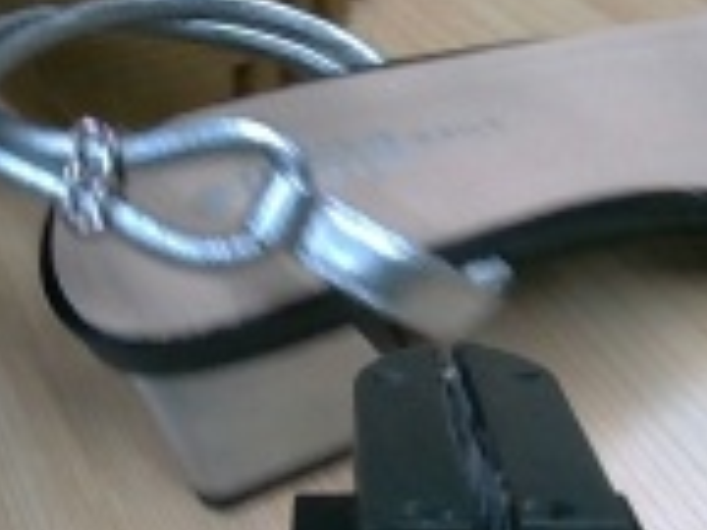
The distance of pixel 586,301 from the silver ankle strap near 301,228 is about 84 millimeters.
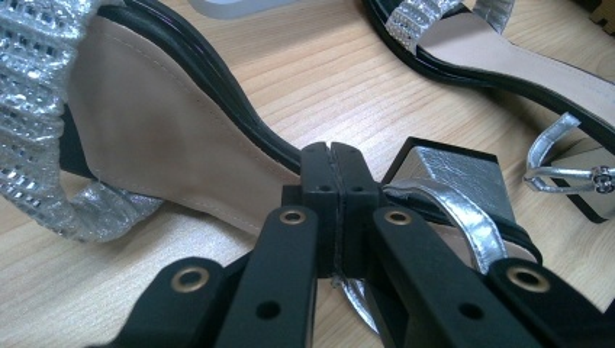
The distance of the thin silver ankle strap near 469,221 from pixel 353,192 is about 31 millimeters.
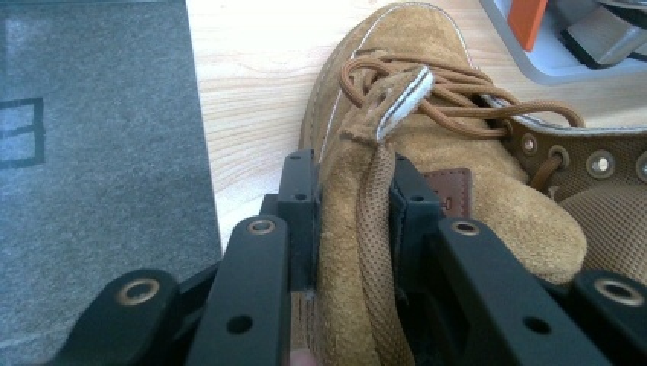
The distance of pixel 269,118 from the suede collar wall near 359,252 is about 177 millimeters.
